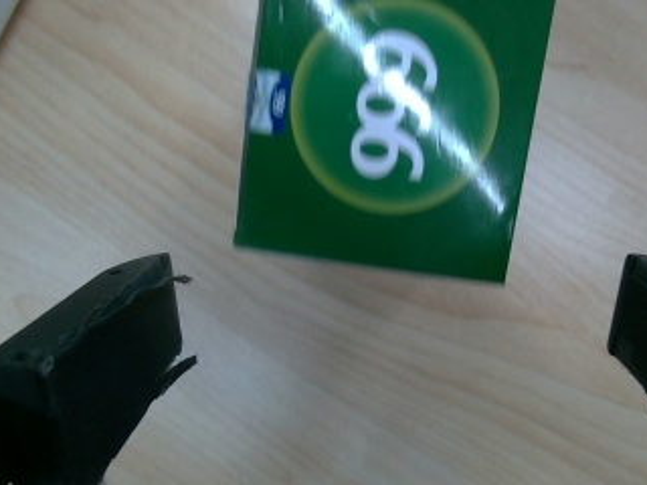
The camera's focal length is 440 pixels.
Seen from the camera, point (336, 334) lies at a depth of 20.0 centimeters.
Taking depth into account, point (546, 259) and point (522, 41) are 11.0 centimeters apart.
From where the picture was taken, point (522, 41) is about 10.6 centimeters away.
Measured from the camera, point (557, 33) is 17.4 centimeters away.
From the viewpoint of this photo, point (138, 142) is 19.8 centimeters away.
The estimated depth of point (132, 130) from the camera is 19.7 centimeters.
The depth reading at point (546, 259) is 18.6 centimeters.
